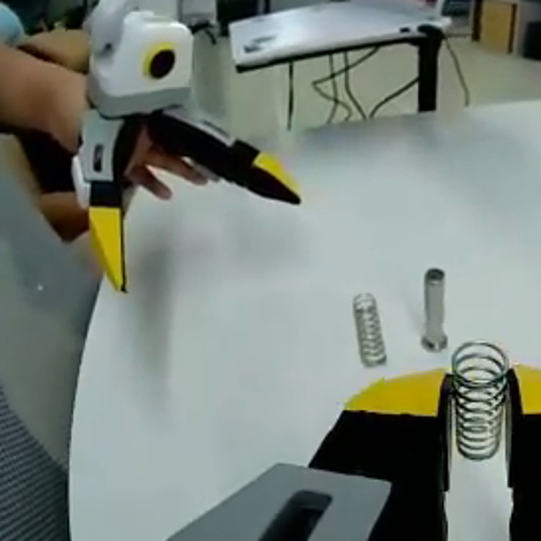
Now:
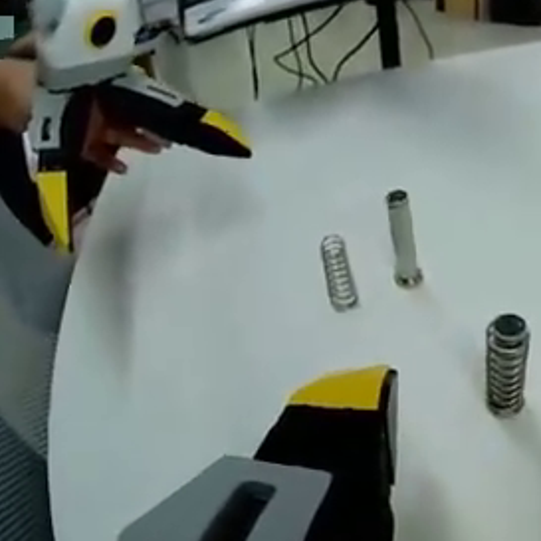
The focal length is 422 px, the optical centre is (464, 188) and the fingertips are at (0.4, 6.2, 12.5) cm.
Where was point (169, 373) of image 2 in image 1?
[203, 405]
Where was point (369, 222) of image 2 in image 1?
[398, 279]
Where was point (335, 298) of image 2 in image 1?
[366, 354]
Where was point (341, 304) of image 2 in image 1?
[371, 360]
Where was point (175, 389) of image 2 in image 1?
[209, 421]
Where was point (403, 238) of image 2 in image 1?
[434, 309]
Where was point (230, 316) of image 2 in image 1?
[264, 357]
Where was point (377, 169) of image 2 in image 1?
[410, 225]
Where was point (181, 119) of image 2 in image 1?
[233, 158]
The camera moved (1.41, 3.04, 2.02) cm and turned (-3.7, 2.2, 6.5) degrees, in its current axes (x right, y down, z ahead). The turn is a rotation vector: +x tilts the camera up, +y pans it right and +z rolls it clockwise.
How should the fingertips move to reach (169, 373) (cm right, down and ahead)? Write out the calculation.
Same point in image 1: (203, 405)
Lens distortion: too large to triangulate
Depth by eye: about 16.9 cm
Right of the camera: about -15.9 cm
Down from the camera: about 10.0 cm
From the fingertips = (right, down, depth) - fingertips = (-15.9, 10.0, 16.9) - (0.4, 6.2, 12.5) = (-16.3, 3.8, 4.4) cm
Between the fingers? no
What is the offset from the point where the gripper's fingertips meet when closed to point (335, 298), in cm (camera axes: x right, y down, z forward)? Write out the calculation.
Same point in image 1: (366, 354)
Lens distortion: too large to triangulate
Depth by eye: about 22.0 cm
Right of the camera: about -7.1 cm
Down from the camera: about 6.1 cm
From the fingertips = (right, down, depth) - fingertips = (-7.1, 6.1, 22.0) - (0.4, 6.2, 12.5) = (-7.5, -0.1, 9.5) cm
Between the fingers? no
